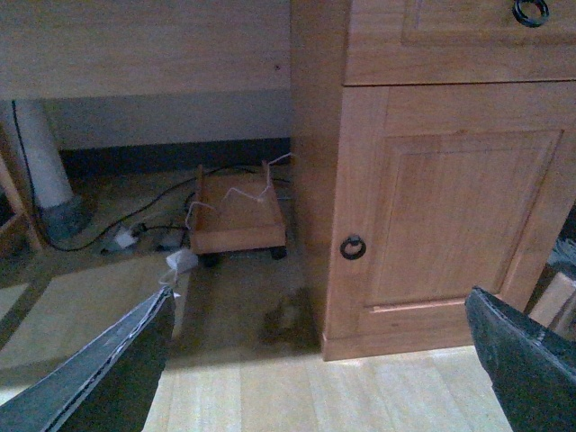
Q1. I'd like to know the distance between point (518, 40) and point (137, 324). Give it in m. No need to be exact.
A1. 0.52 meters

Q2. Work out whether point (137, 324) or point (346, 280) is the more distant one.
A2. point (346, 280)

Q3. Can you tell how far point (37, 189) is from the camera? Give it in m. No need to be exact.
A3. 1.09 meters

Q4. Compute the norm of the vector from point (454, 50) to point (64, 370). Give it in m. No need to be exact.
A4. 0.48 meters

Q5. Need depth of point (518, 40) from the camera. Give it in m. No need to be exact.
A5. 0.42 meters

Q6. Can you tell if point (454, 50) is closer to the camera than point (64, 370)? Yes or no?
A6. no

